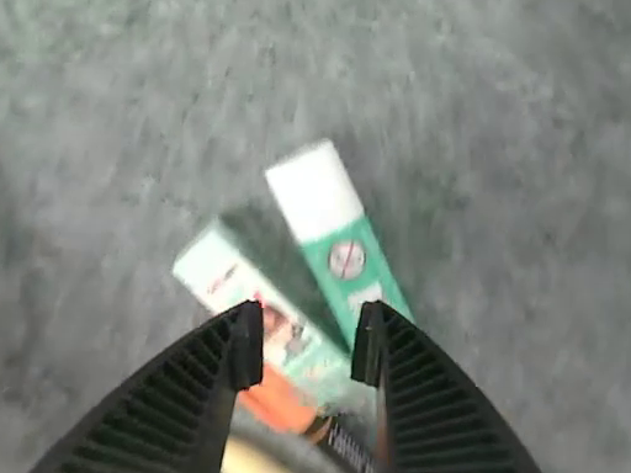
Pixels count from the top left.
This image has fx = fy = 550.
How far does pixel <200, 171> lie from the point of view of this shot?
About 15.4 cm
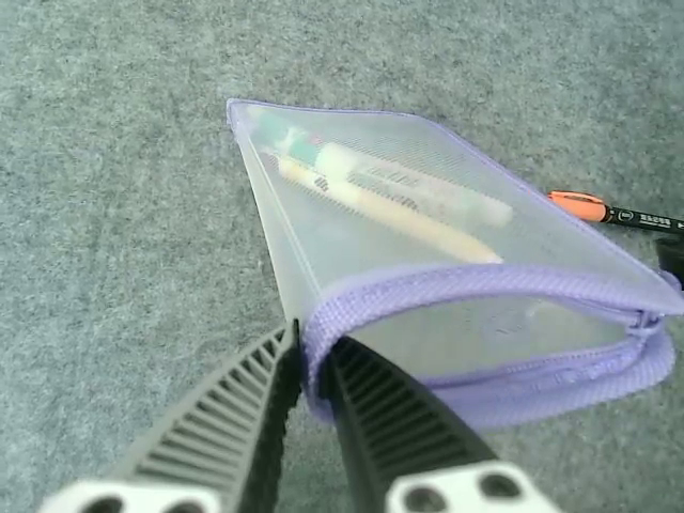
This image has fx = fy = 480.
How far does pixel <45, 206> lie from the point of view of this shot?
About 26.1 cm
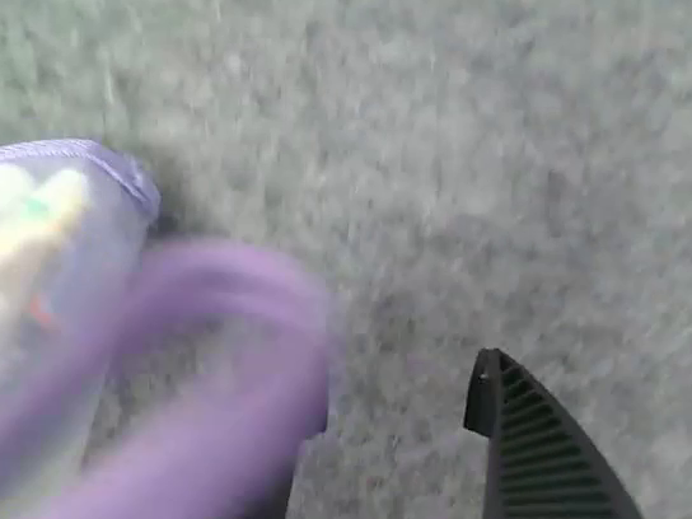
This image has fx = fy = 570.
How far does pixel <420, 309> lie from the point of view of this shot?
About 17.7 cm
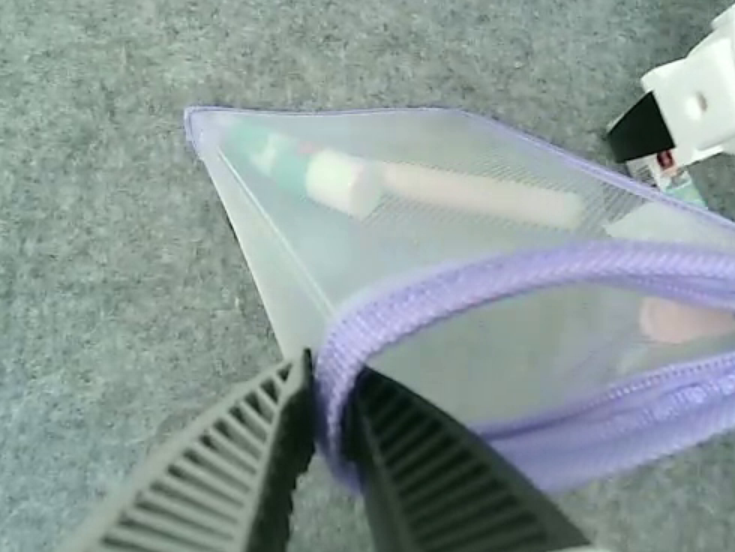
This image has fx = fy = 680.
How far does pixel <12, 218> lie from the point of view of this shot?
About 27.6 cm
